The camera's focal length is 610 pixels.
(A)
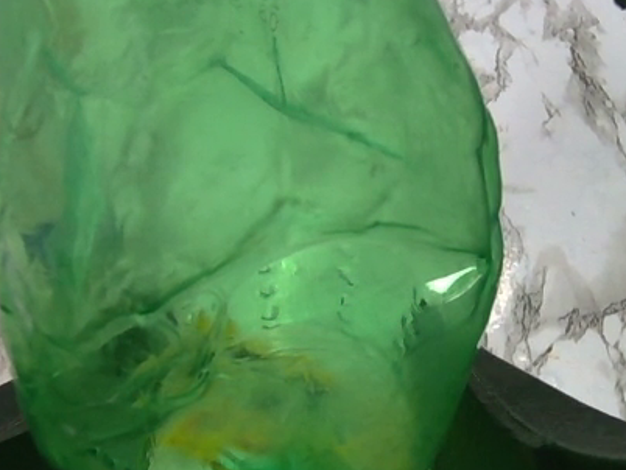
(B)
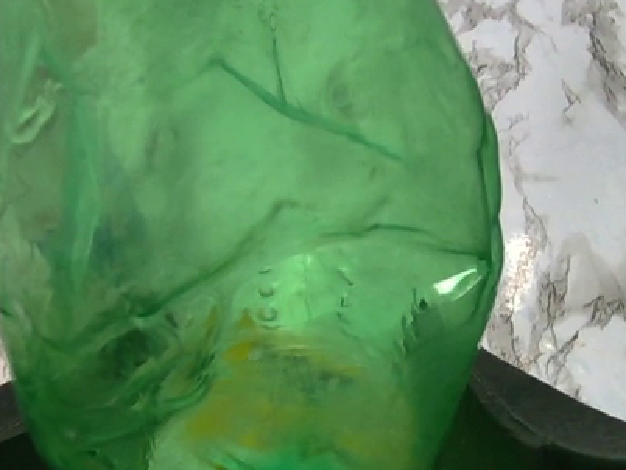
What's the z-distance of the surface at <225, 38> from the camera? 75 mm
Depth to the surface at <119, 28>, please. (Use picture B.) 74 mm
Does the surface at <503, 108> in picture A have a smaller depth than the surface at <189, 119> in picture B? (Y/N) N
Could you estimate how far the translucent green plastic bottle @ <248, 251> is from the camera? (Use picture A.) 75 mm
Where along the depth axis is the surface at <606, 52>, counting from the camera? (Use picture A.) 415 mm
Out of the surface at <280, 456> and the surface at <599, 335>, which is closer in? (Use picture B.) The surface at <280, 456>
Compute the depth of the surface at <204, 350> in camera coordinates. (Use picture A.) 77 mm
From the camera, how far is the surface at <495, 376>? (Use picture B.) 98 mm
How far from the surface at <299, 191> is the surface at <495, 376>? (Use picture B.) 47 mm
